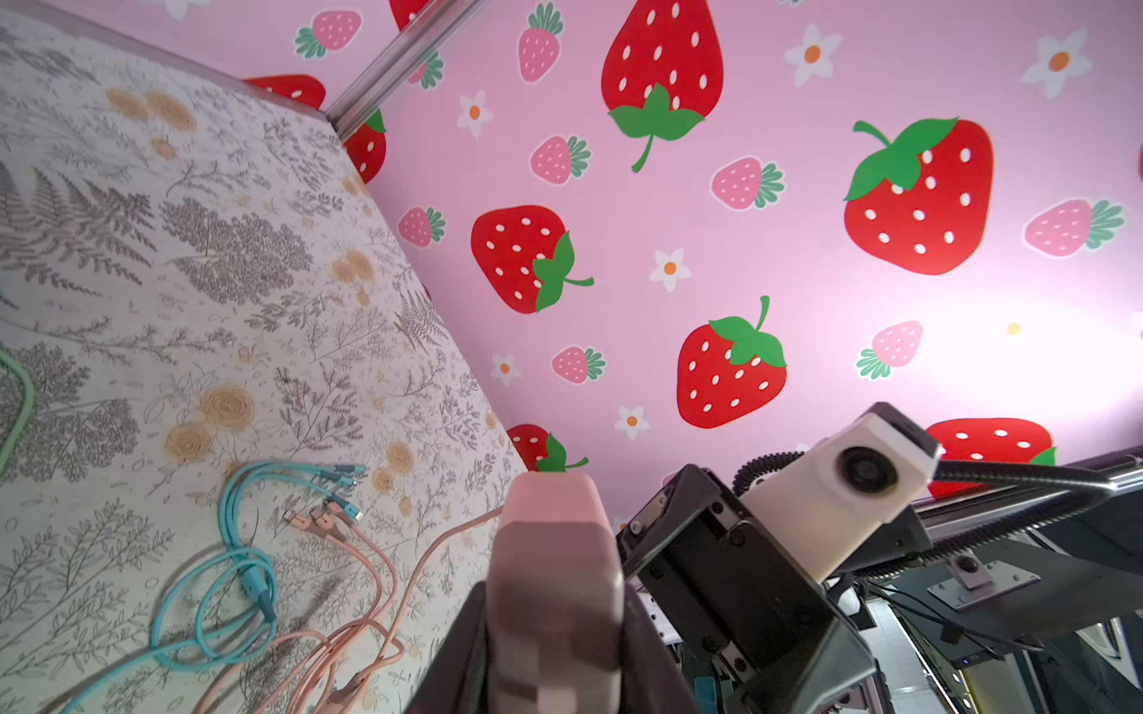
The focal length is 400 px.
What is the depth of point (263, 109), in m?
0.51
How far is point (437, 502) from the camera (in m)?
0.49
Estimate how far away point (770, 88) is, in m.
0.53
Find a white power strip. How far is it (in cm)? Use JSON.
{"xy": [664, 628], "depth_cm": 7.3}
